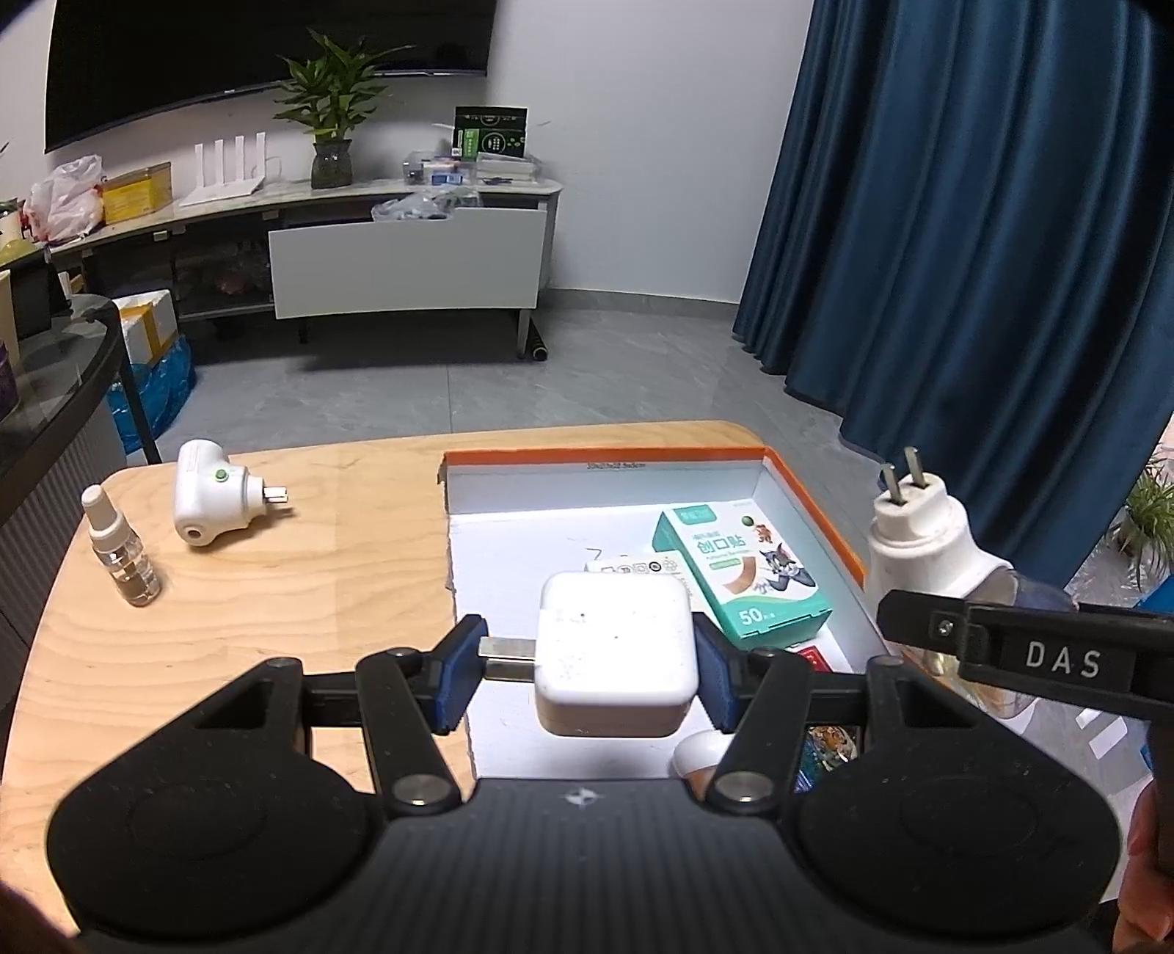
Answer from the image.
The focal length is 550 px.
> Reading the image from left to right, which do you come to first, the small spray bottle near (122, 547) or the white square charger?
The small spray bottle.
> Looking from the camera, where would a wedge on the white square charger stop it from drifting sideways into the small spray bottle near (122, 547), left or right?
Left.
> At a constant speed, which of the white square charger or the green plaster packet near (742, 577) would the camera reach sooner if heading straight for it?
The white square charger.
